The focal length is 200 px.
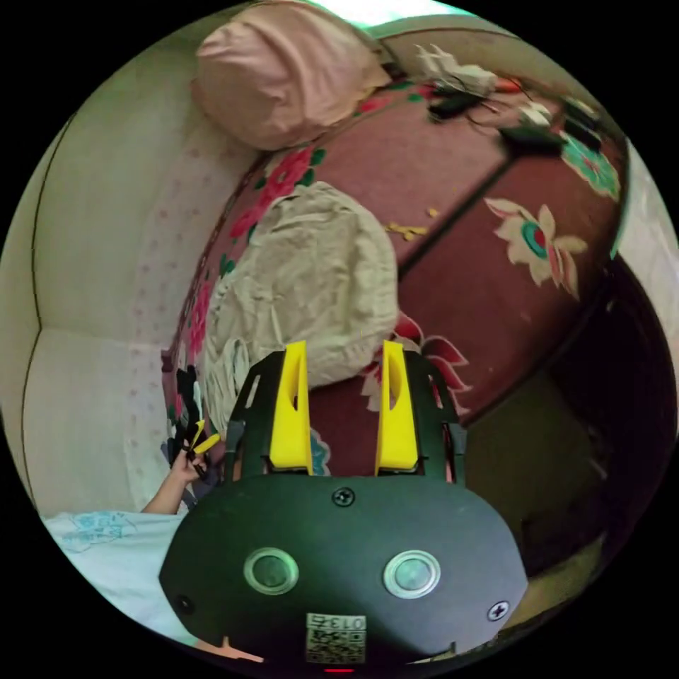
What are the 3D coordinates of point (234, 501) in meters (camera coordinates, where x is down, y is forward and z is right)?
(0.044, 0.042, -0.031)

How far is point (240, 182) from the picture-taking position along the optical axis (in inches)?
44.36

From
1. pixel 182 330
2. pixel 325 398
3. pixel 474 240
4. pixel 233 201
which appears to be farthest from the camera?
pixel 182 330

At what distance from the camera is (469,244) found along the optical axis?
0.218 metres

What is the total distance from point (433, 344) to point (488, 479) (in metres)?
0.207

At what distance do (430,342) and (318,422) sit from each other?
0.234 m

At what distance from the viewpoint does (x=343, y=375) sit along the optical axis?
11.85 inches

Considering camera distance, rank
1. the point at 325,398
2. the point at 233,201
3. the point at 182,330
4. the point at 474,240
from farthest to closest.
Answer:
the point at 182,330 > the point at 233,201 > the point at 325,398 > the point at 474,240

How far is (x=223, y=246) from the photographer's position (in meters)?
0.980

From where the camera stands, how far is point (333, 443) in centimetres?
32.2

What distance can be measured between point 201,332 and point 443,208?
126.6cm

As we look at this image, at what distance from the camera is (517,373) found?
0.591 ft

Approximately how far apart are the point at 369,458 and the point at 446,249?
33.3cm

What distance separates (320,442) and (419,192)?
477mm

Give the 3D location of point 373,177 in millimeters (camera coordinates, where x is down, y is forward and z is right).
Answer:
(-361, 329, 68)

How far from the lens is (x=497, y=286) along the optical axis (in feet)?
0.647

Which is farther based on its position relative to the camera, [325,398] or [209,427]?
[209,427]

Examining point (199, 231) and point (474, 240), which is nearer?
point (474, 240)

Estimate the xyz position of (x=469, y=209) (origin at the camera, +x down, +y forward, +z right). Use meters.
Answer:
(-0.204, 0.214, 0.190)

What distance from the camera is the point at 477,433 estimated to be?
210 mm

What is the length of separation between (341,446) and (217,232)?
5.450 ft

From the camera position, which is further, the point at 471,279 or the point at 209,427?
the point at 209,427

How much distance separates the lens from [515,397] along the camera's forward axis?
0.602ft
